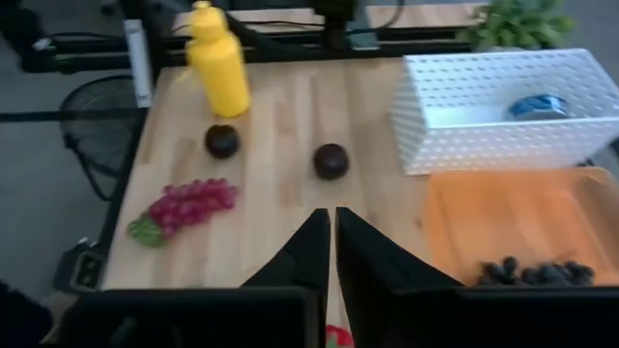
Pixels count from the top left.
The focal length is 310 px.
How far away does the spot at (x=602, y=159) sit from the point where this was shot? Tell me briefly. The spot at (x=602, y=159) sits about 0.521m away.
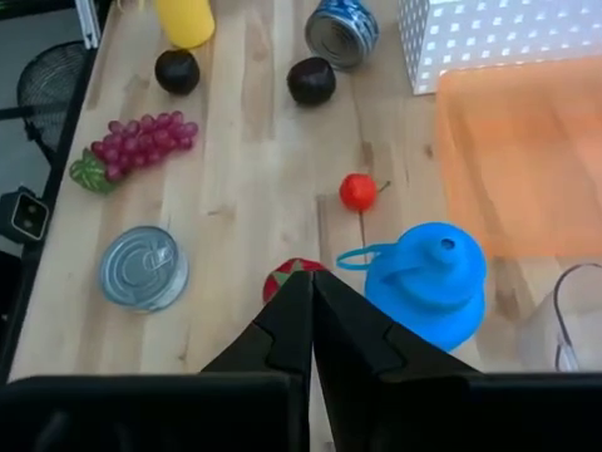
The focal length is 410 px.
How far away does the spot at (x=82, y=295) sit from the point where this was shot? Tell me briefly. The spot at (x=82, y=295) sits about 0.425m away.
